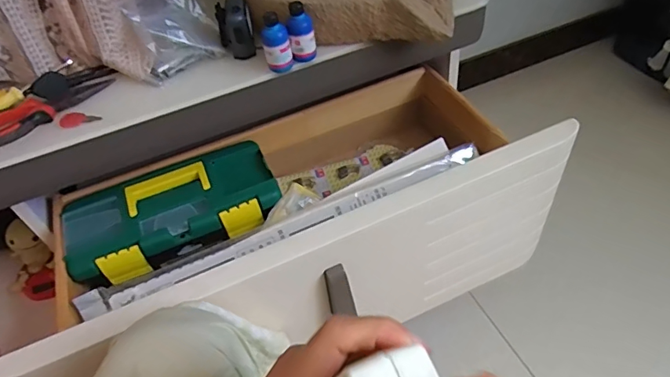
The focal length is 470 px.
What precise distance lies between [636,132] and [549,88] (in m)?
0.223

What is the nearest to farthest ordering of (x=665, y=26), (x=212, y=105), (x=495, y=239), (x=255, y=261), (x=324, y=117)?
(x=255, y=261) < (x=212, y=105) < (x=495, y=239) < (x=324, y=117) < (x=665, y=26)

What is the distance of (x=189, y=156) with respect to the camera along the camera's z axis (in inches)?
24.27

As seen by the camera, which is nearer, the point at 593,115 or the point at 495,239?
the point at 495,239

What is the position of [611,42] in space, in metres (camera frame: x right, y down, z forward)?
(0.715, -0.377, 1.199)

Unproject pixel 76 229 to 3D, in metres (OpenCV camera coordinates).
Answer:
(-0.300, 0.048, 0.547)

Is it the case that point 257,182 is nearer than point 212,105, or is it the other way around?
point 212,105

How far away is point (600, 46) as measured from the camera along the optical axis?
47.40 inches

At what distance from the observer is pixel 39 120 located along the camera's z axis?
49.1 centimetres

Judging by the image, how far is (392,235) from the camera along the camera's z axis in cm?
47.1

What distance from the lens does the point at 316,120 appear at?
67.0 centimetres

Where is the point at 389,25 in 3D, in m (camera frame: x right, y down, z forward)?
(0.060, -0.177, 0.512)

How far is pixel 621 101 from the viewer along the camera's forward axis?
1.115 meters

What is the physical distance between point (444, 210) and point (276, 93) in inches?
9.24

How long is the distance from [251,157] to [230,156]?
29 millimetres

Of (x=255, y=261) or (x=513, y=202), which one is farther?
(x=513, y=202)

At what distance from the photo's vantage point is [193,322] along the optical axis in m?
0.329

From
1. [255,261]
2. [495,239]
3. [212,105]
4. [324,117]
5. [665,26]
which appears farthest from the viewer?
[665,26]

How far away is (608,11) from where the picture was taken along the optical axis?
3.806 ft

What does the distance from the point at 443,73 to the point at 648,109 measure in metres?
0.702

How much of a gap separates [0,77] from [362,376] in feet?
1.856

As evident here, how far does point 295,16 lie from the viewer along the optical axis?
49.6 centimetres

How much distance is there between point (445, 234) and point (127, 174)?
1.320 ft
